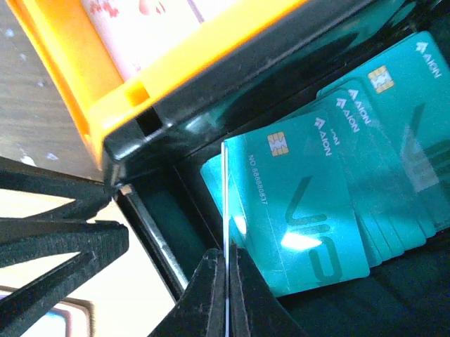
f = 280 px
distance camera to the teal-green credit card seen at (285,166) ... 13.8 cm
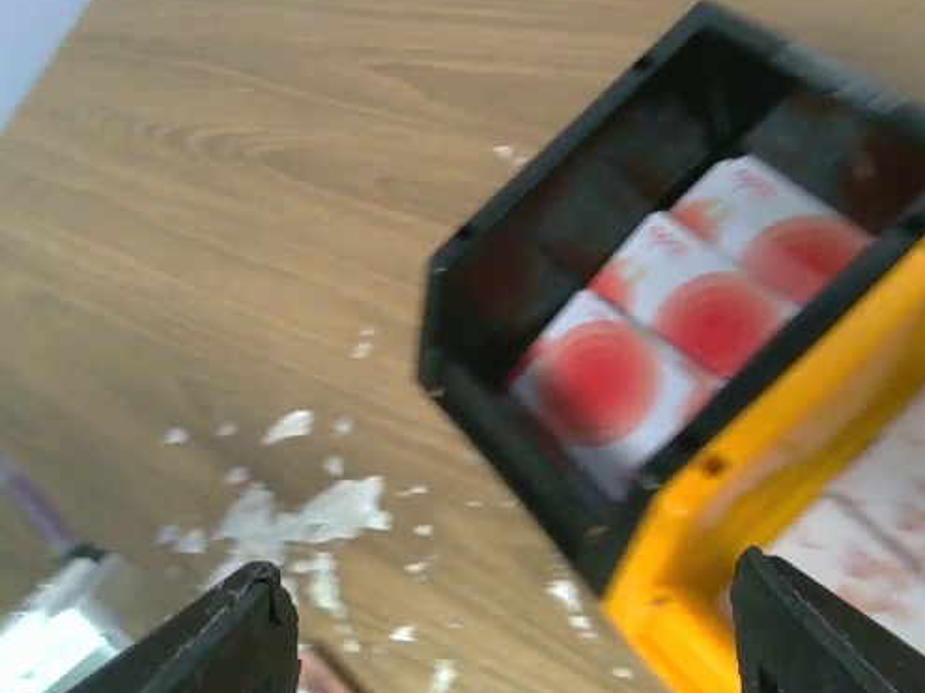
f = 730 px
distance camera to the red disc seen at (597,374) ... 30.0 cm
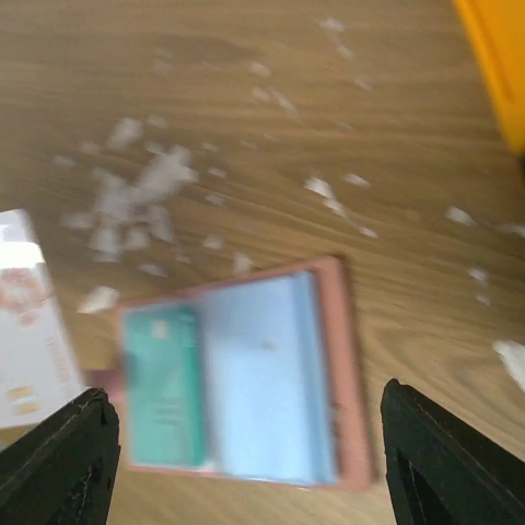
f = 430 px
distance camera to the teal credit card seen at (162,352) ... 24.8 cm
